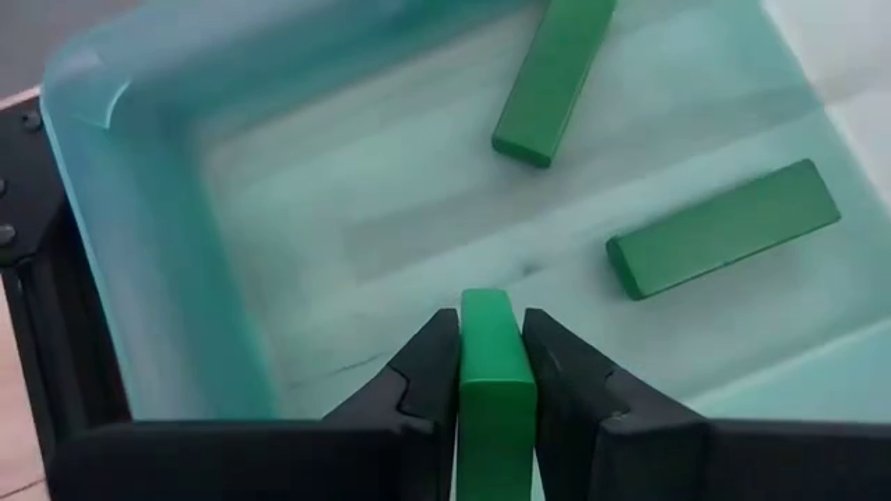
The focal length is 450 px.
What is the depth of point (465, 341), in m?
0.089
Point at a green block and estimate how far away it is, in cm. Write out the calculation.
Position in the image: (777, 208)
Edge pixels: (617, 274), (826, 188)
Size in pixels = √((826 − 617)² + (274 − 188)²) = 226 px
Actual size ≈ 7.6 cm
Distance = focal length × actual size ÷ size in pixels = 450 × 7.6 ÷ 226 = 15.1 cm
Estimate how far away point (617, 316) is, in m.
0.169
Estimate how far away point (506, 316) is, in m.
0.103
